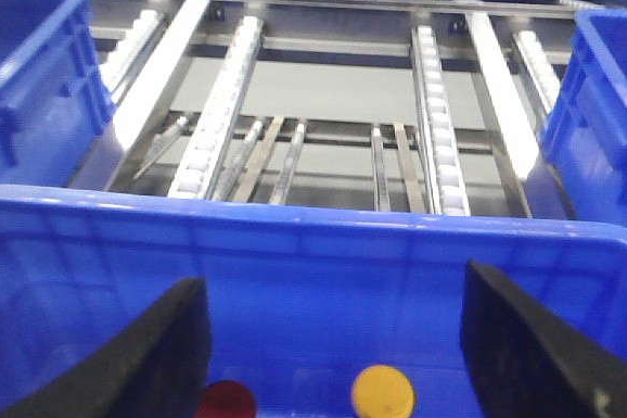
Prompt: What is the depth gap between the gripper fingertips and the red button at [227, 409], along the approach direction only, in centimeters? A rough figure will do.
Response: 16 centimeters

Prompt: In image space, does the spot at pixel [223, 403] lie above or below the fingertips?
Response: below

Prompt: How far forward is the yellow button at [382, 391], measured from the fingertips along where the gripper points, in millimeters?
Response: 167 millimeters

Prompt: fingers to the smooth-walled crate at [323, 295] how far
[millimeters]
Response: 262 millimeters

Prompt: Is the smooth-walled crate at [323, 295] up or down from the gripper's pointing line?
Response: down

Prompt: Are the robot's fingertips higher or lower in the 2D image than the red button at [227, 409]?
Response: higher

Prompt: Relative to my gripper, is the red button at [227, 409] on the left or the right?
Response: left

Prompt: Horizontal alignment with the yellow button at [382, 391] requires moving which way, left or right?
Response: right

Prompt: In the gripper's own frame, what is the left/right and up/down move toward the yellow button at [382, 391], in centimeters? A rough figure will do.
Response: 3 centimeters to the right; 18 centimeters down

